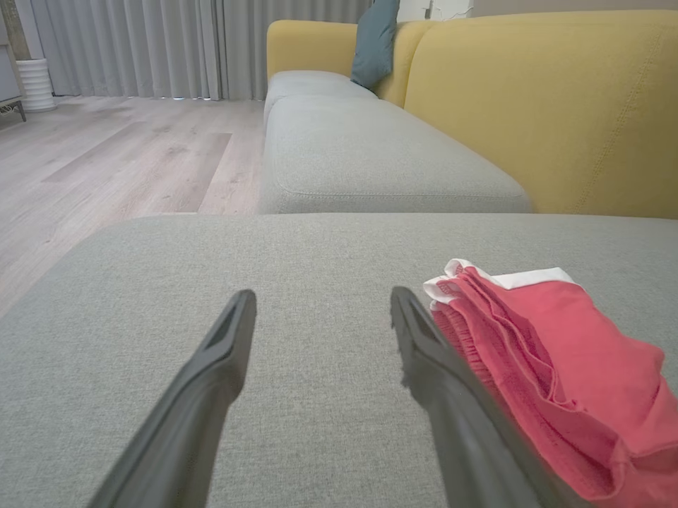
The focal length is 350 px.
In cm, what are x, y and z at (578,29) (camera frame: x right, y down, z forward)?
(49.0, -46.2, 72.6)

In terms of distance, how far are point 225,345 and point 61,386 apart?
23.5cm

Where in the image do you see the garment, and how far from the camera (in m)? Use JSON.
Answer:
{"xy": [561, 353], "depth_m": 0.223}

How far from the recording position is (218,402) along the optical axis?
0.231 ft

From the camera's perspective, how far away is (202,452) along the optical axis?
6.1 cm

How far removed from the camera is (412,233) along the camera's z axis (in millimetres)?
443

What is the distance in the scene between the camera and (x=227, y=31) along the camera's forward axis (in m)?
3.200

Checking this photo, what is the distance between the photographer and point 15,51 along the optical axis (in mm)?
2404

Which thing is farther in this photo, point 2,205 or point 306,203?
point 2,205

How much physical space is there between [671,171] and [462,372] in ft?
2.832

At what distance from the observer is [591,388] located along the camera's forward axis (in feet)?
0.648

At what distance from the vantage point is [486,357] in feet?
0.621

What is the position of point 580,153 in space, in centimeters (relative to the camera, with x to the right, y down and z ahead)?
(46.7, -19.5, 68.6)

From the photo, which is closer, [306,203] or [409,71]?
[306,203]

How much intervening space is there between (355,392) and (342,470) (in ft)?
0.171

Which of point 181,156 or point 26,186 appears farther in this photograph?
point 181,156

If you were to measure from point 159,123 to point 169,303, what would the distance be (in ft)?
8.539

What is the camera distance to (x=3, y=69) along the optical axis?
209.3 cm
